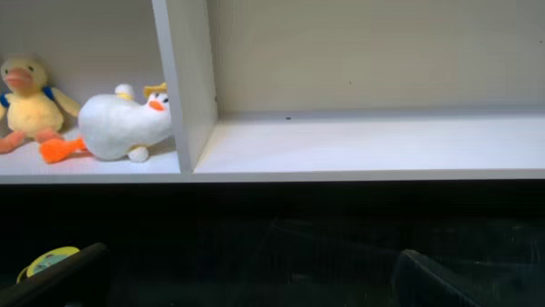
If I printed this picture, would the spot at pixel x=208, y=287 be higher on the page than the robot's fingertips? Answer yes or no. No.
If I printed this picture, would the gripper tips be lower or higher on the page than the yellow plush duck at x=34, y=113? Lower.
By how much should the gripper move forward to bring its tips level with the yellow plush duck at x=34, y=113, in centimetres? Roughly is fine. 30 cm.
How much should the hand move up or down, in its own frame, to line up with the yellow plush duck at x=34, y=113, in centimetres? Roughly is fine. Down by 6 cm.
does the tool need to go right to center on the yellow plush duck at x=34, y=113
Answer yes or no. No.
